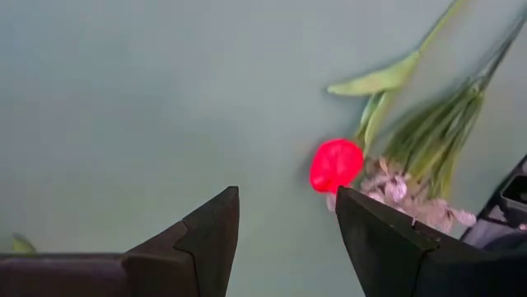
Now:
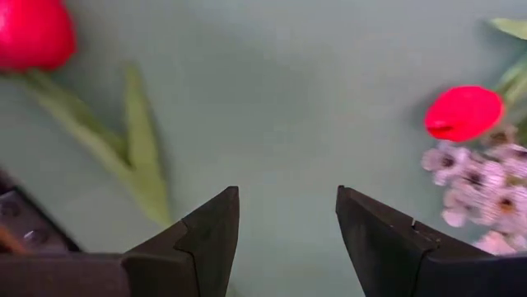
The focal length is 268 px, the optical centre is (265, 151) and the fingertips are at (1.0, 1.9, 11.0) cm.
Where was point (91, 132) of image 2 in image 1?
out of view
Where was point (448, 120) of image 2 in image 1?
[326, 174]
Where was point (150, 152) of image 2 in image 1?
out of view
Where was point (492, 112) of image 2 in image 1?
[355, 160]
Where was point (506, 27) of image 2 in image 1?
[340, 90]
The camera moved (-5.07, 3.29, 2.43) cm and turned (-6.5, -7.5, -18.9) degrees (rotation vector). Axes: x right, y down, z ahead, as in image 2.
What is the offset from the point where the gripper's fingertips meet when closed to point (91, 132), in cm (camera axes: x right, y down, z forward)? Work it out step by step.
Match in image 1: out of view, so can't triangulate
Estimated depth ≈ 14.3 cm
Right of the camera = (x - centre x) * depth / focal length = (91 - 265) * 14.3 / 268 = -9.3 cm
Down from the camera = (y - centre y) * depth / focal length = (132 - 151) * 14.3 / 268 = -1.0 cm
From the fingertips = (right, down, depth) - fingertips = (-9.3, -1.0, 14.3) - (1.0, 1.9, 11.0) = (-10.3, -2.9, 3.3) cm
Between the fingers? no
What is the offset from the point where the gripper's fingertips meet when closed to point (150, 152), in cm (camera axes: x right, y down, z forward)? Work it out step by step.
Match in image 1: out of view, so can't triangulate
Estimated depth ≈ 15.4 cm
Right of the camera = (x - centre x) * depth / focal length = (150 - 265) * 15.4 / 268 = -6.6 cm
Down from the camera = (y - centre y) * depth / focal length = (152 - 151) * 15.4 / 268 = 0.1 cm
From the fingertips = (right, down, depth) - fingertips = (-6.6, 0.1, 15.4) - (1.0, 1.9, 11.0) = (-7.6, -1.8, 4.4) cm
Between the fingers? no
